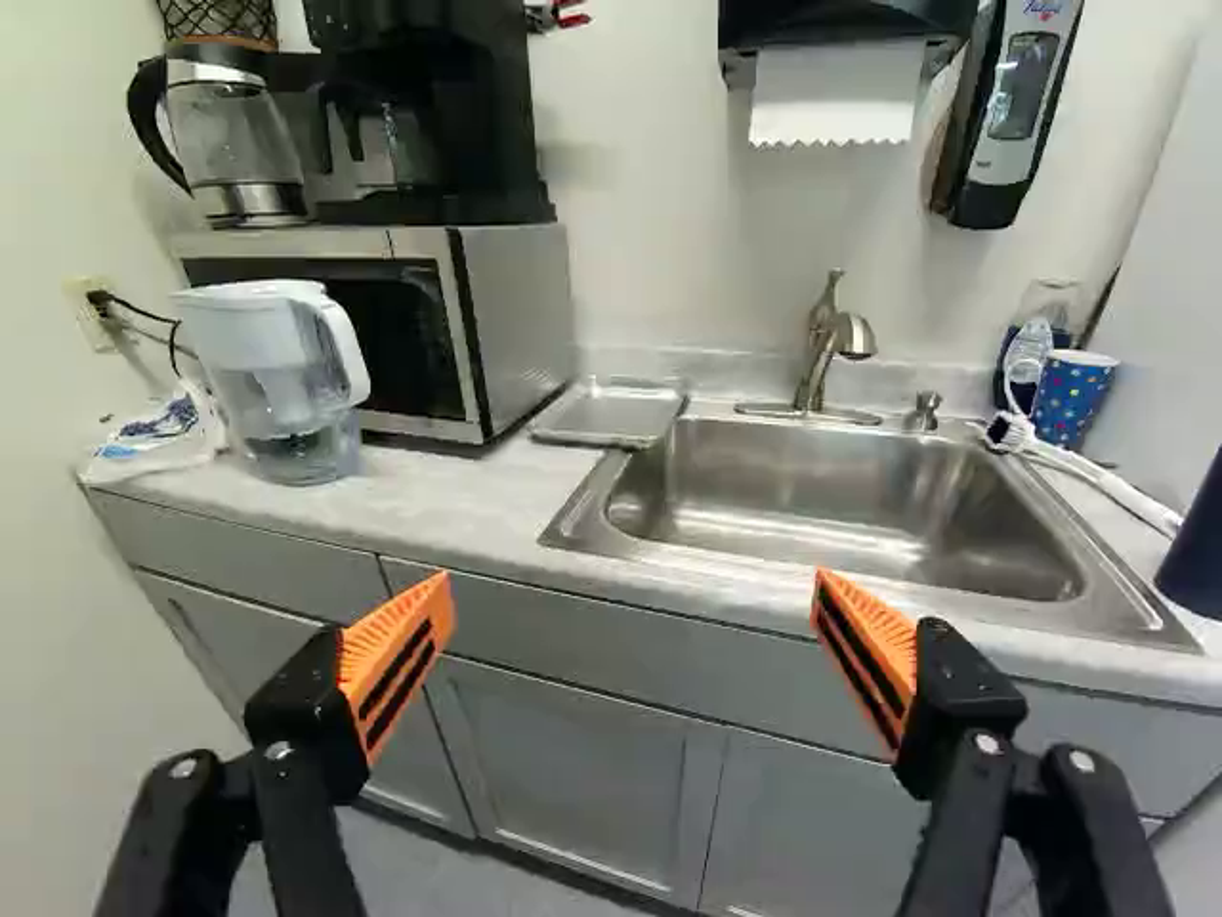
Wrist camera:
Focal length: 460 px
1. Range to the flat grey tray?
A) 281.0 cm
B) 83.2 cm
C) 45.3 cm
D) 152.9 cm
B
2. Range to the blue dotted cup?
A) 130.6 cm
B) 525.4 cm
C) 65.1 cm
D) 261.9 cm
C
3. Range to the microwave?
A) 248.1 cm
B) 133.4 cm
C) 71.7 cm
C
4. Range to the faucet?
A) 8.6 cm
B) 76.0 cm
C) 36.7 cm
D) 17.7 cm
B
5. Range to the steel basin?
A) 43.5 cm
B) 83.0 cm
B
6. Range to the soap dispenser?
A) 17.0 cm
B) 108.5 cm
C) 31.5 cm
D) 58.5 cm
D
